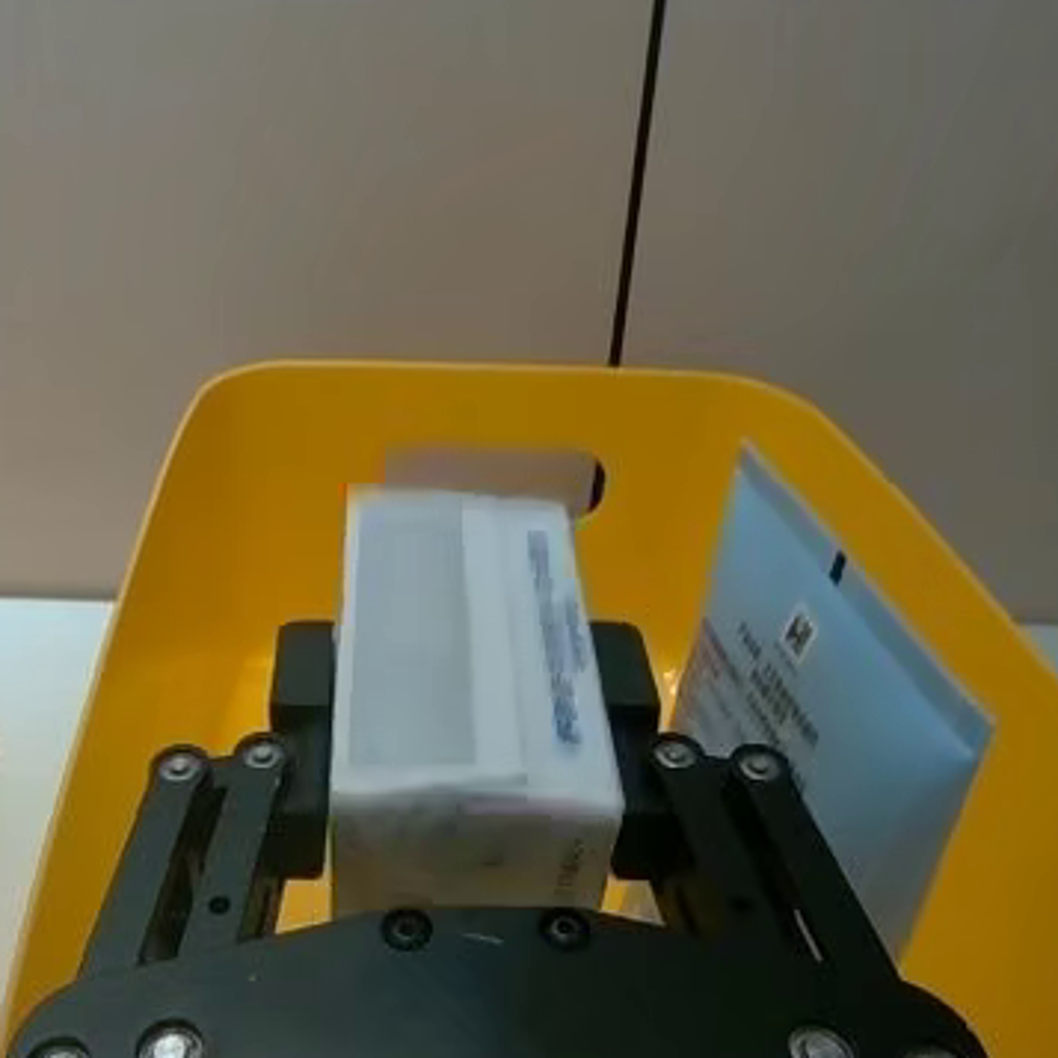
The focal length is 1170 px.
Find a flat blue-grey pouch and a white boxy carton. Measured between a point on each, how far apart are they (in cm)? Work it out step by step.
Flat blue-grey pouch: at (828, 706), depth ≈ 17.6 cm
White boxy carton: at (460, 686), depth ≈ 15.2 cm
Difference in the image plane ≈ 5.8 cm
Depth difference = 17.6 − 15.2 = 2.4 cm
Total distance = √(difference in the image plane² + depth difference²) = √(5.8² + 2.4²) = 6.3 cm
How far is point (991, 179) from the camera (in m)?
0.396
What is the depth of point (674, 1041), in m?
0.108
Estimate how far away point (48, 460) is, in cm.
44.1
